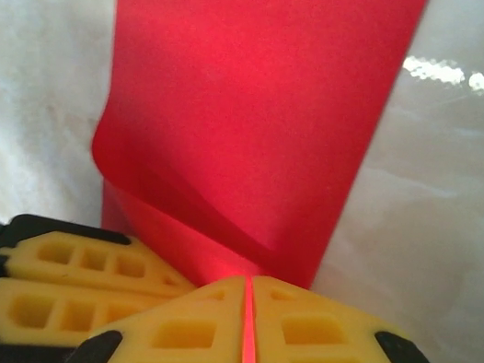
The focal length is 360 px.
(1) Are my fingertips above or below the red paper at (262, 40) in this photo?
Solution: below
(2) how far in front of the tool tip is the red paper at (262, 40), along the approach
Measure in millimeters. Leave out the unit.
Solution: 22
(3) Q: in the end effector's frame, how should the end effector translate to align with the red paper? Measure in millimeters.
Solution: right by 3, up by 59
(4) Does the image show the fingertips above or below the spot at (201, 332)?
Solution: above
